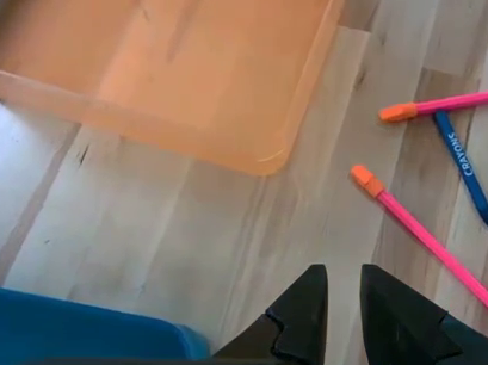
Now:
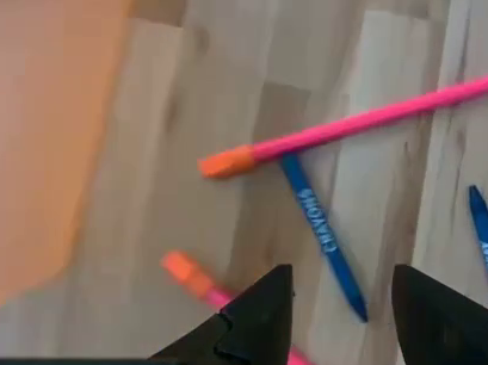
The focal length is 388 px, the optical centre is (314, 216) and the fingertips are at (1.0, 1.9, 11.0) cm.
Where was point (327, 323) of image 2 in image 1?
[462, 226]
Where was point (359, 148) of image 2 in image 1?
out of view
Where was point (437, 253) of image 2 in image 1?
out of view
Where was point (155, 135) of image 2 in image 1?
[349, 92]
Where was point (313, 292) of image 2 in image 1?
[452, 203]
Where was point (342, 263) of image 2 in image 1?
[475, 184]
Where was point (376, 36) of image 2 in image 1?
out of view
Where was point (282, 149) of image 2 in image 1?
[436, 107]
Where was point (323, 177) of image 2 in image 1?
[462, 128]
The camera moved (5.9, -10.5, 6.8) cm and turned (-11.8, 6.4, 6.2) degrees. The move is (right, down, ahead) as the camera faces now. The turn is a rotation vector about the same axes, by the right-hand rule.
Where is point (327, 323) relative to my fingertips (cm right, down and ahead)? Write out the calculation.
Same point in image 1: (462, 226)
Lens distortion: small
With the camera's turn undone = (462, 226) rotated by (11.8, -6.4, -6.2) degrees = (412, 133)
Shift in y = 133 - 323 = -190 px
Pixels from centre = 133 - 216 = -83 px
Depth = (focal length * move down - pixels from centre * move ahead) / shift = (388 * (-10.5) - (-83) * 6.8) / (-190) = (-4074 - (-564.4)) / (-190) = -3509.6 / (-190) = 18.5 cm
Right of the camera = (x - centre x) * depth / focal length = (327 - 314) * 18.5 / 388 = 0.6 cm
Down from the camera = (y - centre y) * depth / focal length = (323 - 216) * 18.5 / 388 = 5.1 cm
Offset = (right, down, depth) - fingertips = (0.6, 5.1, 18.5) - (1.0, 1.9, 11.0) = (-0.4, 3.2, 7.5) cm
Is that point where the fingertips would close? no
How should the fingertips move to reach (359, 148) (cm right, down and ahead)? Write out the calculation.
Same point in image 1: out of view, so can't triangulate
Depth by eye ~ 19.1 cm
Right of the camera = (x - centre x) * depth / focal length = (359 - 314) * 19.1 / 388 = 2.2 cm
Down from the camera = (y - centre y) * depth / focal length = (148 - 216) * 19.1 / 388 = -3.3 cm
Offset = (right, down, depth) - fingertips = (2.2, -3.3, 19.1) - (1.0, 1.9, 11.0) = (1.2, -5.2, 8.1) cm
Is that point where the fingertips would close? no
